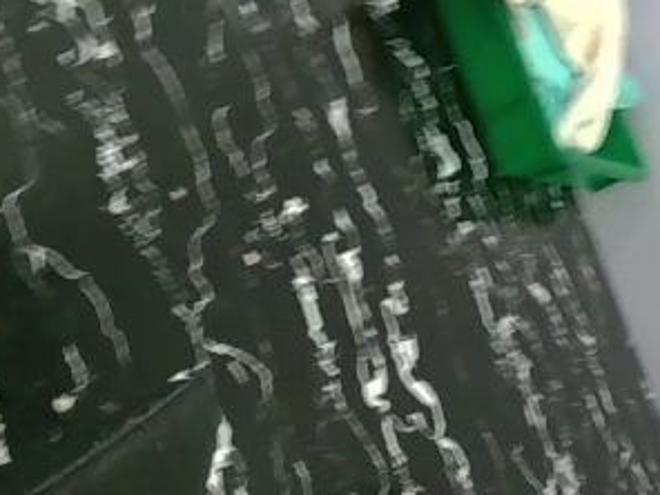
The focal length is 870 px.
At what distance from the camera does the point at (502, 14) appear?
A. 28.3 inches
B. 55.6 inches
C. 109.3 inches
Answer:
A.
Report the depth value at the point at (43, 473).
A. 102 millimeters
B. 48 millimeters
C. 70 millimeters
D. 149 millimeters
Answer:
A.
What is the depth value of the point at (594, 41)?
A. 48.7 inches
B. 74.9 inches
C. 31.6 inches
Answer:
C.
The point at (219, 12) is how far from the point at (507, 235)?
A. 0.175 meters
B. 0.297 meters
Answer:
B.
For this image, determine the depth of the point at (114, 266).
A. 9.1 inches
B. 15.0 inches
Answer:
B.
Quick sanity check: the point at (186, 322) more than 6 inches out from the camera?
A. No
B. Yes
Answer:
B.
